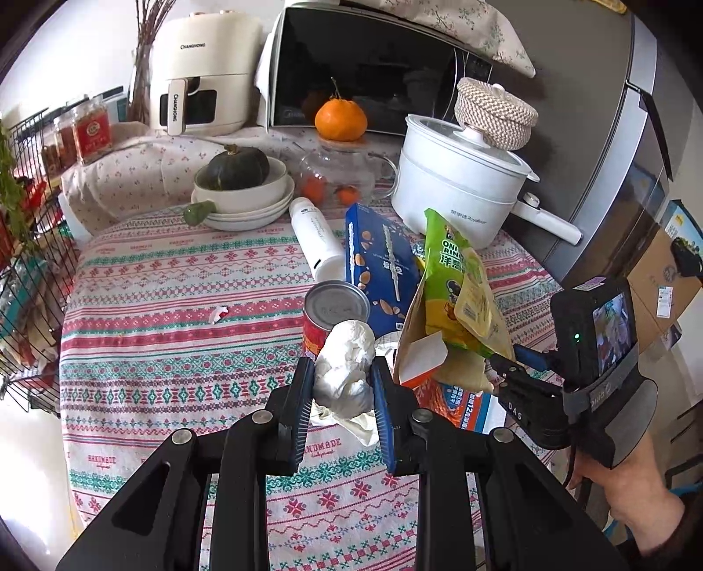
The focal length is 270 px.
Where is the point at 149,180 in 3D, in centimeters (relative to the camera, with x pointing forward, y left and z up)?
(37.3, 36.3, 21.6)

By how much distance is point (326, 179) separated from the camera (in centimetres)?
40.0

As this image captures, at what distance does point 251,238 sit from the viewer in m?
0.359

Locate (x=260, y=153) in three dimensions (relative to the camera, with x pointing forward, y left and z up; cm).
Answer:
(34.8, 12.4, 21.2)

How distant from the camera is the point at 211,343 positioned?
242 mm

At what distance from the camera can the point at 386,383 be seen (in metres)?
0.098

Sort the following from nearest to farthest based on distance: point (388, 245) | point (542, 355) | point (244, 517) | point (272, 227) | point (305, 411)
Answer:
point (244, 517), point (305, 411), point (542, 355), point (388, 245), point (272, 227)

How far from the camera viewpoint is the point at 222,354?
9.34 inches

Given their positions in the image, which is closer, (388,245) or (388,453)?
(388,453)

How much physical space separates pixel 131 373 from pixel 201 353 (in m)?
0.082

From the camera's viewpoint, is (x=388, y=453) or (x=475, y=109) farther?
(x=475, y=109)

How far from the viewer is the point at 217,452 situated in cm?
6.5

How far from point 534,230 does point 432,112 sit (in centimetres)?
36.6

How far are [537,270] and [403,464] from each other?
1.746 feet

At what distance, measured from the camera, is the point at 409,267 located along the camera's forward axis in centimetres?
30.6

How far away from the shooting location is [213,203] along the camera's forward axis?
0.312 metres

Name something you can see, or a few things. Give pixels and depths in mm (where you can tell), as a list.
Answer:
- squash (237,167): 324 mm
- patterned tablecloth (167,281): 282 mm
- air fryer (202,70)

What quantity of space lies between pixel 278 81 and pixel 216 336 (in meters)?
0.394
